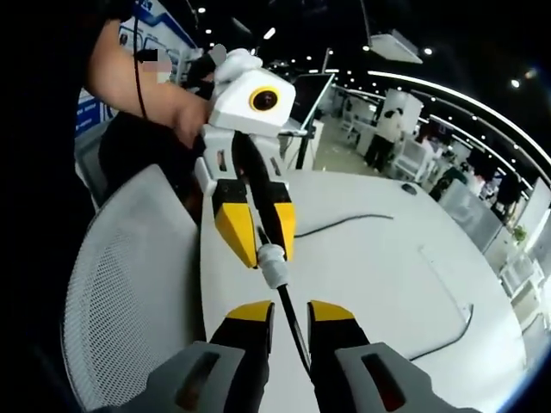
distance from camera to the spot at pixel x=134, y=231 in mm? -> 197 millimeters.
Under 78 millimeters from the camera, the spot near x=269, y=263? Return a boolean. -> False
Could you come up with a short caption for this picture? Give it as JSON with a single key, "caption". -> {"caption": "Yellow-tipped grippers at work over a table in a busy indoor space"}
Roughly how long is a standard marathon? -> A marathon is about 42.2 kilometres long.
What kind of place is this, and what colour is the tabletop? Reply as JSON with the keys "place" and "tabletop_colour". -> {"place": "a large indoor office or workspace", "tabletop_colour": "white"}
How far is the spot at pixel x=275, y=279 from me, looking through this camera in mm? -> 109 millimeters.
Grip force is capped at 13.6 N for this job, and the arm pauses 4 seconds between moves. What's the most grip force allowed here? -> 13.6 N
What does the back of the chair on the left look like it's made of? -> It looks like a light-coloured mesh.
